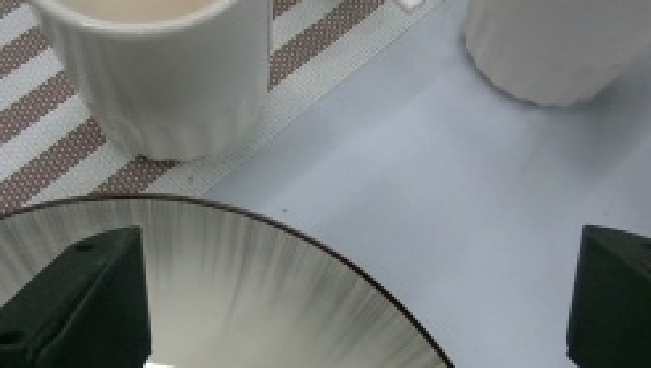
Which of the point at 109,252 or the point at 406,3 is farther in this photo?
the point at 406,3

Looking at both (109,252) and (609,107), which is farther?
(609,107)

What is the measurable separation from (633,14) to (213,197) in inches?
5.40

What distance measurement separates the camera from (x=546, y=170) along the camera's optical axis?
0.678ft

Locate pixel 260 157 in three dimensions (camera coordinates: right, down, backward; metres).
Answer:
(-0.022, -0.009, -0.198)

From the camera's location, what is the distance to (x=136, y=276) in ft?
0.305

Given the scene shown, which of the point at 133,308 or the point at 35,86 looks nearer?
the point at 133,308

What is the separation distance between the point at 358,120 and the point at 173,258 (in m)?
0.088

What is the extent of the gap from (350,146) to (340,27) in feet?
0.171

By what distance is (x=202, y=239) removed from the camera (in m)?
0.149

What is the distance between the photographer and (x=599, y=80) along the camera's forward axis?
0.201m

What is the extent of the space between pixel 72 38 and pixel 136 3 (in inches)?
1.90

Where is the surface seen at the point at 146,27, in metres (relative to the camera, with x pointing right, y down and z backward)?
(-0.041, -0.035, -0.131)

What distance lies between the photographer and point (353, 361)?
0.148 meters

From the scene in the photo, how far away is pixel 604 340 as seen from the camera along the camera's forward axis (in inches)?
3.42

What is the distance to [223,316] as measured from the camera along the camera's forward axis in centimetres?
15.6

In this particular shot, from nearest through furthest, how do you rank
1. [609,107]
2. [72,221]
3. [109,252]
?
[109,252] < [72,221] < [609,107]

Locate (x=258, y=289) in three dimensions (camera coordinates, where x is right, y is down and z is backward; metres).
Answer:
(-0.018, 0.029, -0.153)

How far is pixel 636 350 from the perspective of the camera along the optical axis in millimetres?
80

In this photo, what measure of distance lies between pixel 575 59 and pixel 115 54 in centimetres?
14.1

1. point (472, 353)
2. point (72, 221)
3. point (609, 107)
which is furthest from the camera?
point (609, 107)

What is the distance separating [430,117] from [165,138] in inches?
3.73

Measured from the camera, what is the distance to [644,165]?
212mm
